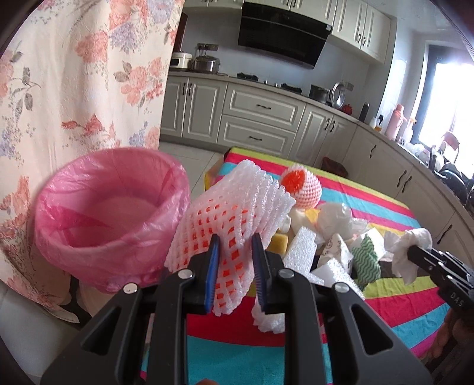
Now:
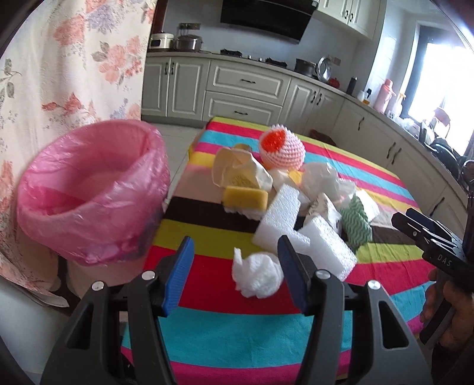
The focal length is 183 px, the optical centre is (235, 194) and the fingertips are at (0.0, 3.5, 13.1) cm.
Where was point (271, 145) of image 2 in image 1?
[291, 186]
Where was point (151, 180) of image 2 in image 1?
[177, 220]
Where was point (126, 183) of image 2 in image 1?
[154, 224]
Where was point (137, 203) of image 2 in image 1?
[163, 242]
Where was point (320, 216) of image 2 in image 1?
[334, 258]
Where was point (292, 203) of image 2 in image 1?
[309, 246]
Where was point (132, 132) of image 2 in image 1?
[155, 163]
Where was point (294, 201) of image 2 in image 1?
[311, 244]
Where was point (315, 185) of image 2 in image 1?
[330, 226]
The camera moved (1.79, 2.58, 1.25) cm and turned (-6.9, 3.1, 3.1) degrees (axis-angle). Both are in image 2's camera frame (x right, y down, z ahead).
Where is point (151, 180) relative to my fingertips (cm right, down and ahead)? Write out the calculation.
In image 1: (177, 220)
Lens distortion: too large to triangulate
Depth ≈ 19.2 cm
Right of the camera ≈ -9.6 cm
Down from the camera ≈ -1.7 cm
From the fingertips = (right, down, depth) - fingertips = (-9.6, -1.7, 19.2) - (0.0, 3.5, 13.1) = (-9.6, -5.2, 6.1) cm
Would the fingertips close on that exact spot? no
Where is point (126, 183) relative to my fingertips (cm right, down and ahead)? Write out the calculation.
In image 1: (154, 224)
Lens distortion: too large to triangulate
Depth ≈ 15.9 cm
Right of the camera ≈ -10.9 cm
Down from the camera ≈ -1.1 cm
From the fingertips = (right, down, depth) - fingertips = (-10.9, -1.1, 15.9) - (0.0, 3.5, 13.1) = (-10.9, -4.6, 2.8) cm
Would the fingertips close on that exact spot? no
